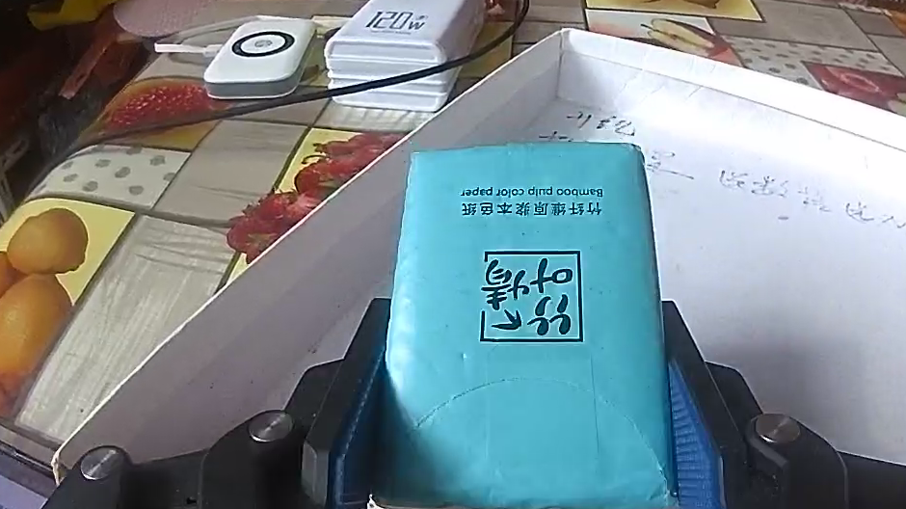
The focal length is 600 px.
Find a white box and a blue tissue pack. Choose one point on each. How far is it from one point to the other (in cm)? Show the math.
White box: at (845, 251), depth ≈ 22.9 cm
Blue tissue pack: at (524, 403), depth ≈ 8.9 cm
Difference across the image ≈ 14.1 cm
Depth difference = 22.9 - 8.9 = 14.0 cm
Distance = √(difference across the image² + depth difference²) = √(14.1² + 14.0²) = 19.9 cm
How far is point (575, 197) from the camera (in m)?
0.11
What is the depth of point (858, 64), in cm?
41.5
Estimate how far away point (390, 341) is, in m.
0.10
